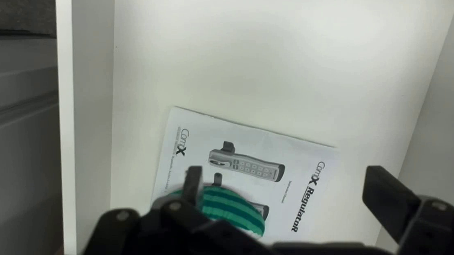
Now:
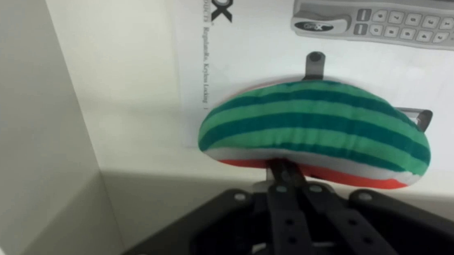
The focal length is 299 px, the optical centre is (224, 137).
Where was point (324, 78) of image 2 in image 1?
[221, 185]
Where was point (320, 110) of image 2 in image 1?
[215, 197]
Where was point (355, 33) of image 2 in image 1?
[233, 168]
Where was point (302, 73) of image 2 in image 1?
[212, 181]
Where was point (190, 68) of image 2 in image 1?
[162, 172]
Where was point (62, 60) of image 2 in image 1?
[102, 160]
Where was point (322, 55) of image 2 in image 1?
[221, 174]
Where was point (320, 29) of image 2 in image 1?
[219, 164]
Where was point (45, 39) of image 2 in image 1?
[100, 150]
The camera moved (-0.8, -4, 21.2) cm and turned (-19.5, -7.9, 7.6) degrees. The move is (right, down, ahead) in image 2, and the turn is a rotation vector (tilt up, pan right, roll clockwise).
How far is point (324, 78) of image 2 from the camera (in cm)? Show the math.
Match in image 1: (221, 185)
Lens distortion: small
Without the rotation = (221, 185) rotated by (19.5, 7.9, -7.6) degrees = (262, 80)
Disparity in x = 262 - 324 = -62 px
Pixels from centre = 262 - 224 = 38 px
Depth = (focal length * move right - pixels from centre * move ahead) / disparity = (299 * (-0.8) - 38 * 21.2) / (-62) = (-239.2 - 805.6) / (-62) = -1044.8 / (-62) = 16.9 cm
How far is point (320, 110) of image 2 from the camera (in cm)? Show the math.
Match in image 1: (215, 197)
Lens distortion: small
Without the rotation = (215, 197) rotated by (19.5, 7.9, -7.6) degrees = (258, 92)
Disparity in x = 258 - 320 = -62 px
Pixels from centre = 258 - 224 = 34 px
Depth = (focal length * move right - pixels from centre * move ahead) / disparity = (299 * (-0.8) - 34 * 21.2) / (-62) = (-239.2 - 720.8) / (-62) = -960 / (-62) = 15.5 cm
